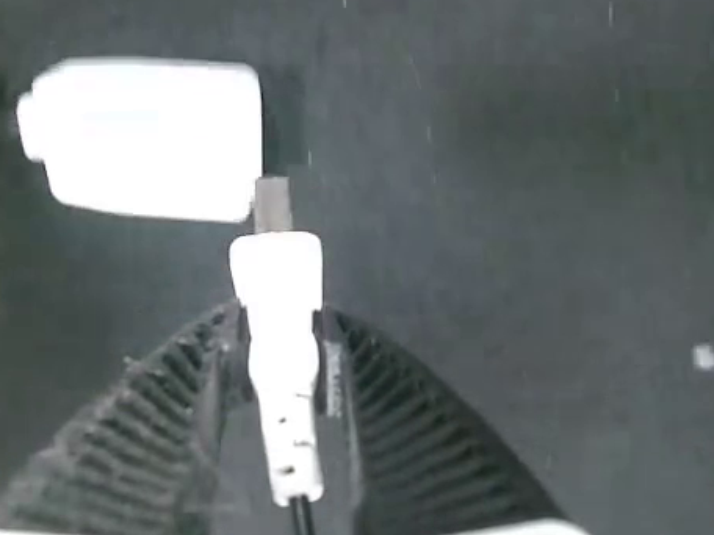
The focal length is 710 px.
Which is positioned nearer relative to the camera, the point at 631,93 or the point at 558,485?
the point at 631,93

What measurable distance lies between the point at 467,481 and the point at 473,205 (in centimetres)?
10.7

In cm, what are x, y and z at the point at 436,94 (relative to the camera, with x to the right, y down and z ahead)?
(1.9, -4.2, 17.1)

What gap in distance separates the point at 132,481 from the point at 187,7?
11.1cm

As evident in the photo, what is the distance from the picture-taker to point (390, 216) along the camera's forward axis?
0.190 metres

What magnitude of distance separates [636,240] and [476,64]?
6.7 centimetres

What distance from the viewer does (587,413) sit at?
0.750 feet

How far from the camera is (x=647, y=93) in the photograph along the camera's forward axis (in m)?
0.170

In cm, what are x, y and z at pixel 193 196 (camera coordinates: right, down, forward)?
(-4.0, -1.7, 17.2)

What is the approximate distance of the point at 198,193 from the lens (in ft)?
0.561

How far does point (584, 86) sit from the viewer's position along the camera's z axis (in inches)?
6.68

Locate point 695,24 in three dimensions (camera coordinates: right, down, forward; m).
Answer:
(0.076, -0.055, 0.162)

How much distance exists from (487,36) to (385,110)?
0.029m

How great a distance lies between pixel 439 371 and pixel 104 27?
135 millimetres

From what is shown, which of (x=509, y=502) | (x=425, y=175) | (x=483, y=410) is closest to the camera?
(x=509, y=502)

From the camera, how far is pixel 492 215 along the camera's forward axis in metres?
0.189

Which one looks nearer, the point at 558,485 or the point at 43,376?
the point at 43,376

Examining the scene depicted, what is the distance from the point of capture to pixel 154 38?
0.534 feet

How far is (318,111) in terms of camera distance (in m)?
0.173

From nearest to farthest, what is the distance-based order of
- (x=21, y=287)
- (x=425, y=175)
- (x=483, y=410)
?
(x=425, y=175), (x=21, y=287), (x=483, y=410)

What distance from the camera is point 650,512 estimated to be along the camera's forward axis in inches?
9.97

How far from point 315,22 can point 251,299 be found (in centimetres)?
7.1
